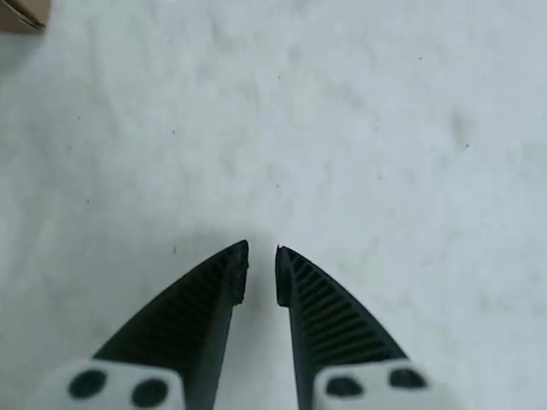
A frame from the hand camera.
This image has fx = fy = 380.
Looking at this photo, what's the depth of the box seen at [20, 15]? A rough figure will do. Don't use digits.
fifteen centimetres

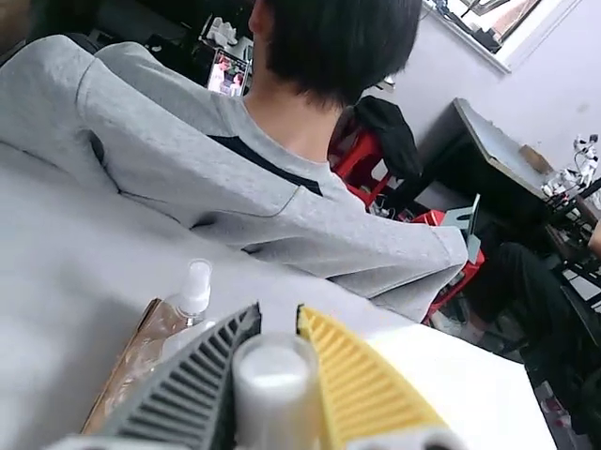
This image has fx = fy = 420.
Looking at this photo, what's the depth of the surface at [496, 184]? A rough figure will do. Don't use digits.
two hundred nineteen centimetres

